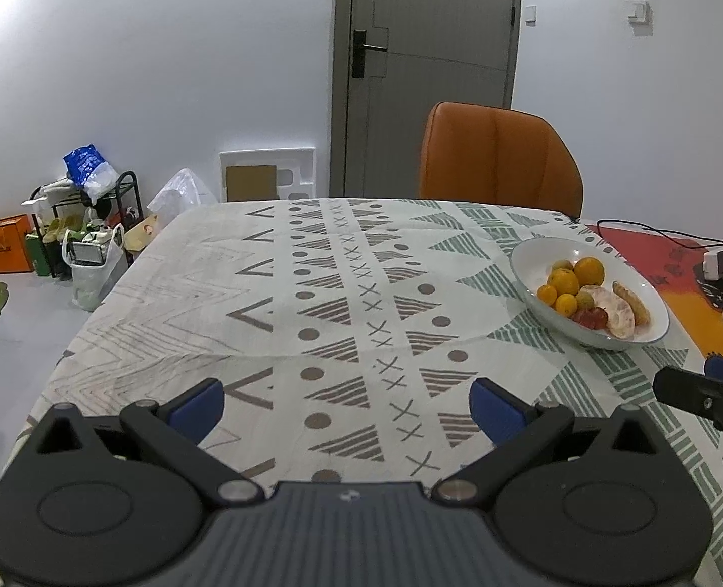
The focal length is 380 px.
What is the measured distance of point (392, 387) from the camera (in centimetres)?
28.5

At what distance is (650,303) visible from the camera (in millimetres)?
351

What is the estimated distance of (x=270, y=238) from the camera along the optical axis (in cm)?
47.2

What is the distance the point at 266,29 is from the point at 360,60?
45.8 cm

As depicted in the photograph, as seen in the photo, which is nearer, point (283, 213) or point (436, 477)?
point (436, 477)

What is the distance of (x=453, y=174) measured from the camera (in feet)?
2.602

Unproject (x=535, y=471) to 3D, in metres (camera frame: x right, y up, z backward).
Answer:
(0.034, -0.035, -0.062)

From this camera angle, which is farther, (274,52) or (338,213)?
(274,52)

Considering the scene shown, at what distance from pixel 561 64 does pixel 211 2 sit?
1.544 meters

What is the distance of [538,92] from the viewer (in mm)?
1383

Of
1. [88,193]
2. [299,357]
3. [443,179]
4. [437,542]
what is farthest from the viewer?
[88,193]

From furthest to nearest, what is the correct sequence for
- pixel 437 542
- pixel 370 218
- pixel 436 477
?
pixel 370 218 > pixel 436 477 > pixel 437 542

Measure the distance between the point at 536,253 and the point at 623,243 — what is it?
1.050ft

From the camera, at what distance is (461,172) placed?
81.2 cm

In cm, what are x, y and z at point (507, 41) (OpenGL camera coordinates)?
(73.1, 124.1, -143.8)

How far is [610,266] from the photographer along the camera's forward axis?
0.415 meters

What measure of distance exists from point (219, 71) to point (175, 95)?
0.804 ft

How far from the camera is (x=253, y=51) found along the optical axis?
1.378 m

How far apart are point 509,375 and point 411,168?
164.0 centimetres

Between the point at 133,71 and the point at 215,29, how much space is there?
0.452 metres

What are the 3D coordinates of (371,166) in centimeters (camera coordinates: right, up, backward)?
(5.3, 61.8, -175.3)

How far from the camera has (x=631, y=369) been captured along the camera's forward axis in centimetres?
30.3

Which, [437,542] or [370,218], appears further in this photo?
[370,218]
